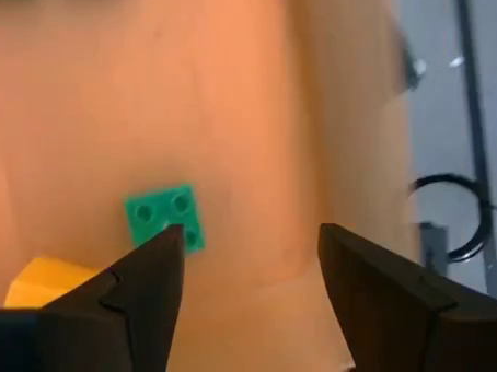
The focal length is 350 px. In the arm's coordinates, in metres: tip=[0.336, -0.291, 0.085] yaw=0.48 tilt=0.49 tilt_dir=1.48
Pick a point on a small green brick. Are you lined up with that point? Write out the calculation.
Small green brick: at (161, 208)
Spot straight below the gripper: (198, 220)
Offset right in the image ≈ -0.021 m
Offset up in the image ≈ 0.007 m
Image right, in the arm's axes = (cos(yaw), sin(yaw)) = (cos(0.48), sin(0.48)) = (0.887, 0.462)
Image up, in the arm's axes = (-sin(yaw), cos(yaw)) = (-0.462, 0.887)
Move = offset right · image right + offset up · image up = -0.021 · (0.887, 0.462) + 0.007 · (-0.462, 0.887) = (-0.022, -0.003) m
New position = tip + move = (0.336, -0.291) + (-0.022, -0.003) = (0.314, -0.294) m
Length of the move = √((-0.022)² + (-0.003)²) = 0.022 m
Lined up (within 0.02 m)? 0.022 ≥ 0.02, so no
